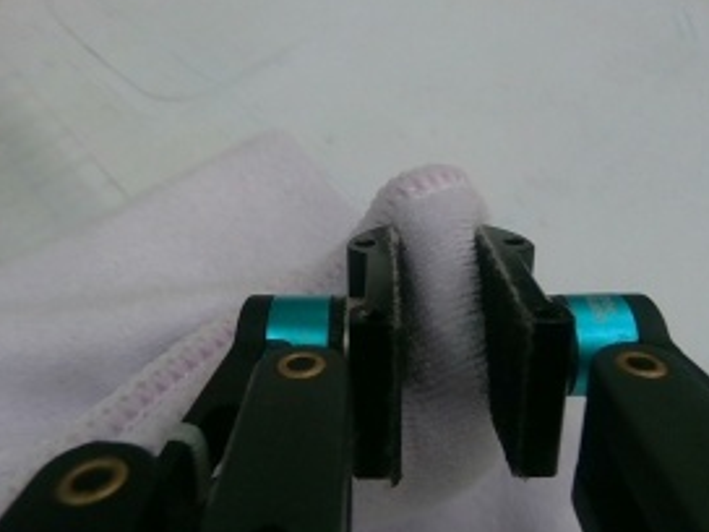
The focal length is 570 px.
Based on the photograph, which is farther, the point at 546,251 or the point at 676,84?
the point at 676,84

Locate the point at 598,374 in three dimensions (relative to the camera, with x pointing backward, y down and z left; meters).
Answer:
(-0.067, 0.013, -0.029)

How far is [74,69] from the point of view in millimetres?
263

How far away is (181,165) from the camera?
0.722 ft

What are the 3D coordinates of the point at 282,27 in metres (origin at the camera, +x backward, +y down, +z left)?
(-0.265, -0.112, 0.034)

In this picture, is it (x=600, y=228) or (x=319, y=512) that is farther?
(x=600, y=228)

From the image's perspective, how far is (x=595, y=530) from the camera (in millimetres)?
68

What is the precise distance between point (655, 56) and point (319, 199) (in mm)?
154

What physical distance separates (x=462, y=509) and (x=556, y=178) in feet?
0.395

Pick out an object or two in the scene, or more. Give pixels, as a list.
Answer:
- hemmed cloth (84,322)

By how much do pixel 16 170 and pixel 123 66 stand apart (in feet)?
0.226

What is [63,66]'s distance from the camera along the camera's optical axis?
26.5cm

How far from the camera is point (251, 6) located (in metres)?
0.279

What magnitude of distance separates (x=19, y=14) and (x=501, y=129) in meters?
0.256

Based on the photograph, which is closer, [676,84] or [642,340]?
[642,340]

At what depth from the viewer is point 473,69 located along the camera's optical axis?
0.771 feet

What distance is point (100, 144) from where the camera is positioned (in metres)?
0.231

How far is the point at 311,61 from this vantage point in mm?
249
